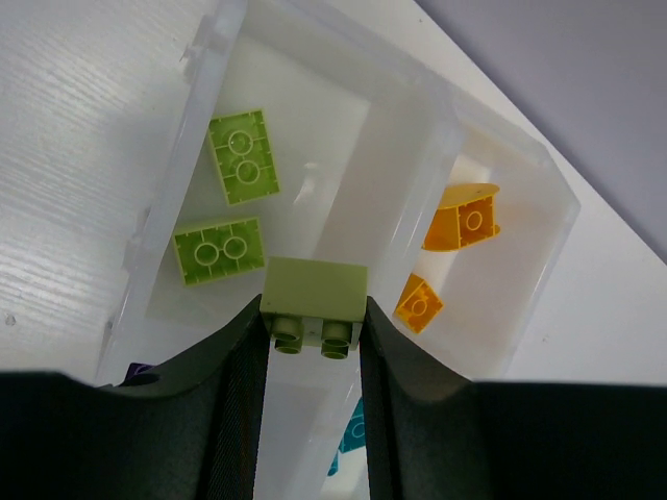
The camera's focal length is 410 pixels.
The horizontal offset in the image from the tool tip to the tray at (313, 115) is 0.7 cm to the left.
In the gripper's forward direction, the gap from the tips to the tray at (313, 115) measures 14.1 cm.
The gap between the jaw tips and the lime brick at (315, 289) is about 1.9 cm.
